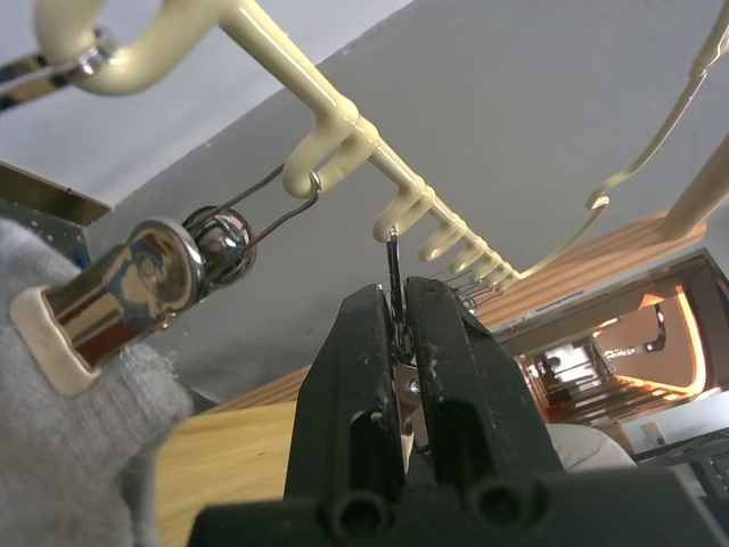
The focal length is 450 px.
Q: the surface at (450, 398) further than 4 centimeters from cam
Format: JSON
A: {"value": true}
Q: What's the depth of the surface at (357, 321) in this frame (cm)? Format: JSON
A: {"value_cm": 8.4}
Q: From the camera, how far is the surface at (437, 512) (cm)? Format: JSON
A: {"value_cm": 5.1}
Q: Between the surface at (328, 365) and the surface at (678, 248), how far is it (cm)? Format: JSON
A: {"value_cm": 51.0}
